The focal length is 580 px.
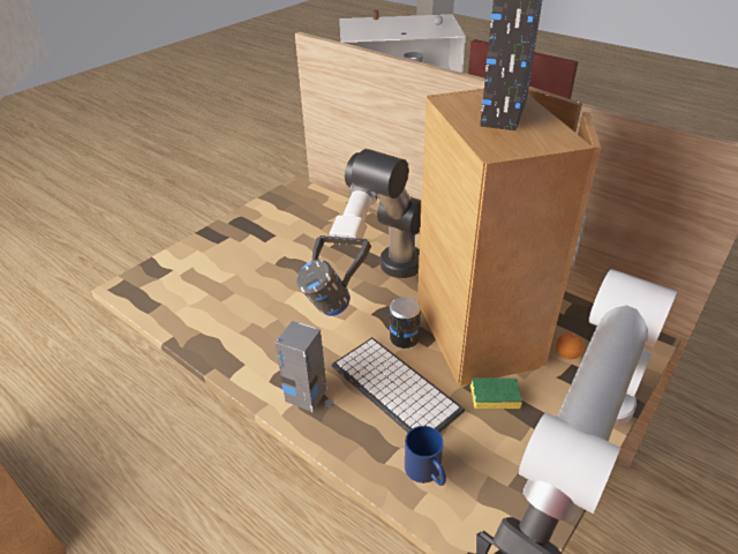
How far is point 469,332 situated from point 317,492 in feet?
2.956

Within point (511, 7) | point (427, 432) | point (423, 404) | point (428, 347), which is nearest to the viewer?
point (511, 7)

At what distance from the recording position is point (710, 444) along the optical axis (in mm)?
1922

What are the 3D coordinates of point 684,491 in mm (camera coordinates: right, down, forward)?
(977, 663, 1797)

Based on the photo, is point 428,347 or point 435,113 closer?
point 435,113

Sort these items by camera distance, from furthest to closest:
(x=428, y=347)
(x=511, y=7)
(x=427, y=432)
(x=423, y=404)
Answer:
(x=428, y=347) > (x=423, y=404) > (x=427, y=432) > (x=511, y=7)

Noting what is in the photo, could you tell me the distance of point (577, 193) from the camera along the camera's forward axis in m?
1.057

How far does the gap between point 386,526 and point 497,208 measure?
112.6 centimetres

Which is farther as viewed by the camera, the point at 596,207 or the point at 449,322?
the point at 596,207

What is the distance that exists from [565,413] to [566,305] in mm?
747

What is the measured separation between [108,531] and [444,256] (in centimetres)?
132.9

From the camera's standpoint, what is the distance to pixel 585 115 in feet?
3.624

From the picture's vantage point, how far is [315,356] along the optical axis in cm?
121.4

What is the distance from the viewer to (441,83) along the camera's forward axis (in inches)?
62.27

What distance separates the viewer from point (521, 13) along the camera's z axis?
0.938 meters

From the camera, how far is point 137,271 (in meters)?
1.679

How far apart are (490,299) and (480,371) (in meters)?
0.216

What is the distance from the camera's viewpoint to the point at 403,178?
1.379m

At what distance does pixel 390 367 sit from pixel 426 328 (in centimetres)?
17.4

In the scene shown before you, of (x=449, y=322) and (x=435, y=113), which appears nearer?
(x=435, y=113)

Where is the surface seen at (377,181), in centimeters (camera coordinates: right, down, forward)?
(2.0, -22.0, 134.2)

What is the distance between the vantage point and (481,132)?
3.480 feet

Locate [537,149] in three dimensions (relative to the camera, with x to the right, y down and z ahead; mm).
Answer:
(292, -221, 1004)
